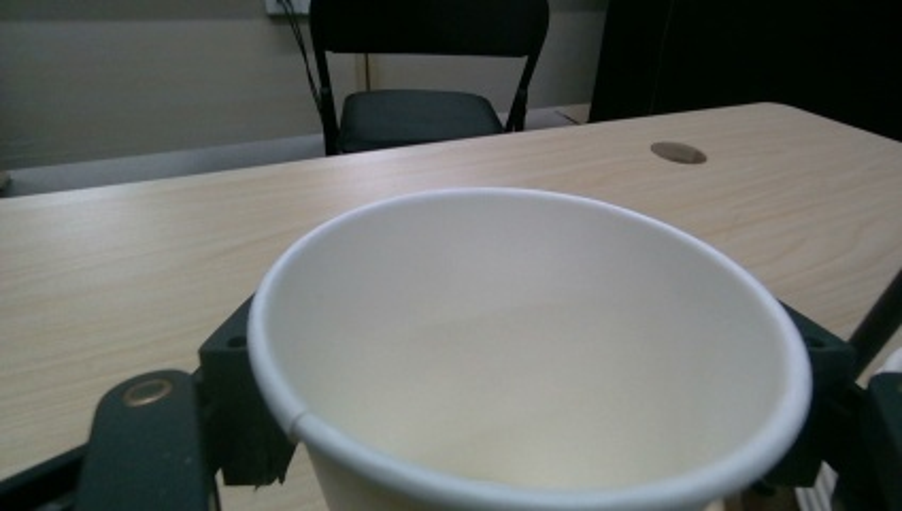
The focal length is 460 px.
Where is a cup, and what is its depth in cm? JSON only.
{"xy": [532, 352], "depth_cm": 10.0}
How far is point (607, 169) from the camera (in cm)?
38.3
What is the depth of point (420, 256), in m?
0.09
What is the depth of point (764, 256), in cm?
29.0
